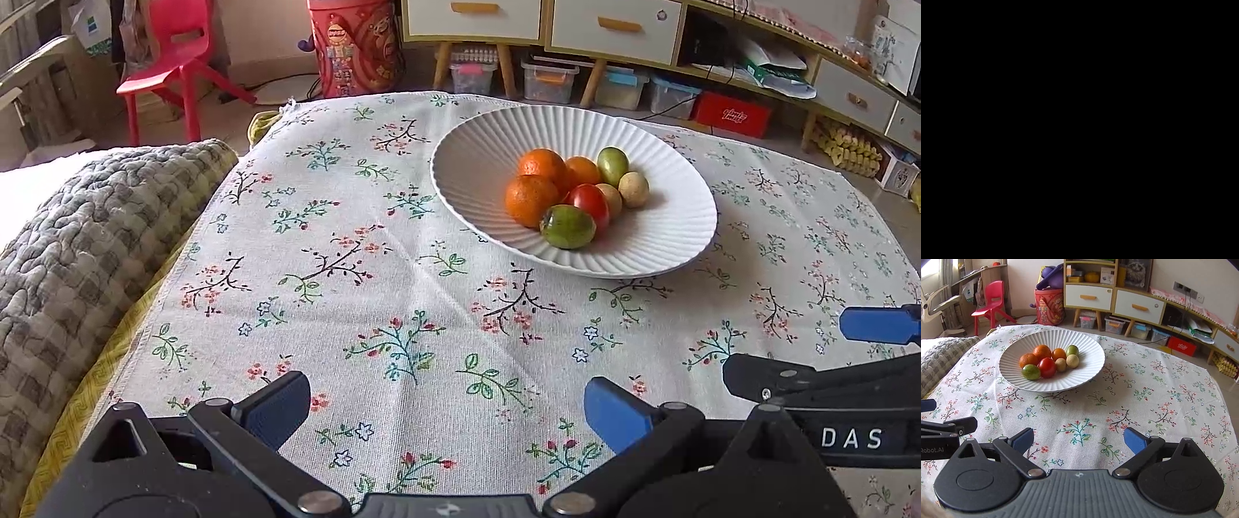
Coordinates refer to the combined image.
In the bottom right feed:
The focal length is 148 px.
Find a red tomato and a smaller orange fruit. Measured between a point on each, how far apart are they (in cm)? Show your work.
Red tomato: pixel (1047, 367), depth ~ 25.4 cm
Smaller orange fruit: pixel (1058, 354), depth ~ 28.9 cm
Offset in the image plane ~ 3.6 cm
Depth offset = 28.9 - 25.4 = 3.5 cm
Straight-line distance = sqrt(offset in the image plane**2 + depth offset**2) = sqrt(3.6**2 + 3.5**2) = 5.0 cm
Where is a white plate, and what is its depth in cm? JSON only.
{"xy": [1091, 370], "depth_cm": 25.5}
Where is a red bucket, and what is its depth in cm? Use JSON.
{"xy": [1049, 307], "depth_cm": 106.2}
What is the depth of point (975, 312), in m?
0.987
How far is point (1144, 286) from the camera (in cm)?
90.2
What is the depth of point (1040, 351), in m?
0.273
